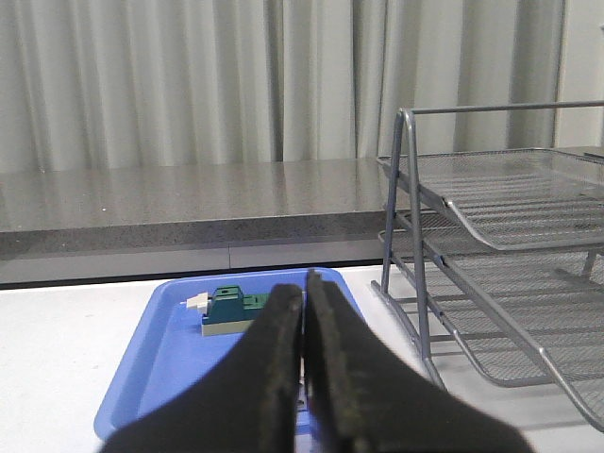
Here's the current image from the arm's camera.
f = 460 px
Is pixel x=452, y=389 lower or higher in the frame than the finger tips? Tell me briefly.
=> Pixel x=452, y=389 is lower in the frame.
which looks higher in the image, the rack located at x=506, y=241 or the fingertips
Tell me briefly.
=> The rack located at x=506, y=241 is higher in the image.
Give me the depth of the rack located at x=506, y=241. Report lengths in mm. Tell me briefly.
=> 413 mm.
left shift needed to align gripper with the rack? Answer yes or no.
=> no
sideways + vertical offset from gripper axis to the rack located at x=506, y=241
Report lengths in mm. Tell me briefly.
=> It's 184 mm to the right and 101 mm down.
